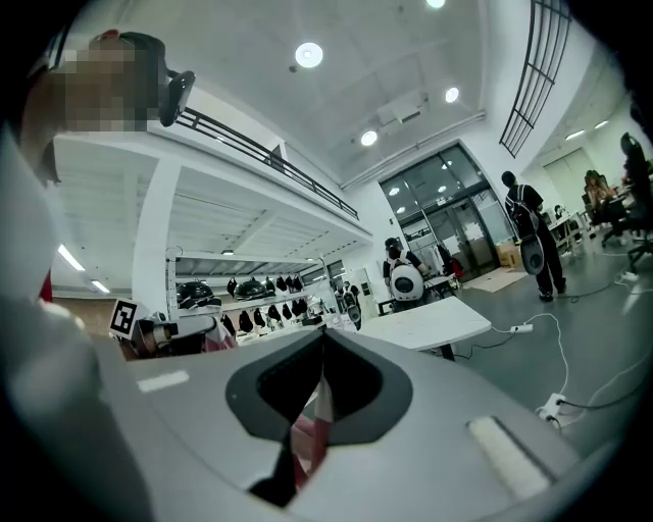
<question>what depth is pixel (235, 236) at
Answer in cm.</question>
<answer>about 286 centimetres</answer>
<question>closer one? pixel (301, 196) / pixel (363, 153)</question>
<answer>pixel (301, 196)</answer>
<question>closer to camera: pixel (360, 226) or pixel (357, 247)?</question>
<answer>pixel (360, 226)</answer>
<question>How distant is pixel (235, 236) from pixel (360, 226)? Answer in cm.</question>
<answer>about 334 centimetres</answer>
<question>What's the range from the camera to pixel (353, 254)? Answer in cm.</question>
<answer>about 577 centimetres</answer>
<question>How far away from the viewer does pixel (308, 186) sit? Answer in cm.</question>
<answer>about 359 centimetres</answer>
